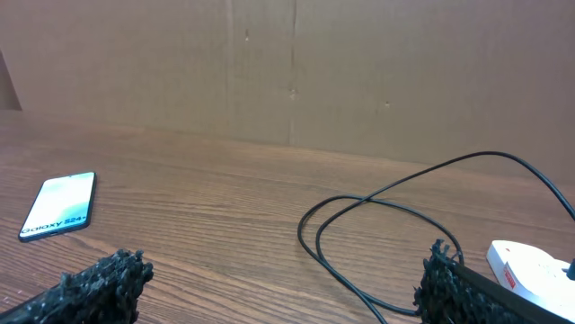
I need to move sideways to line up with the phone, and the move is 319 millimeters to the left.
To be level with the phone, the gripper must still advance 268 millimeters.
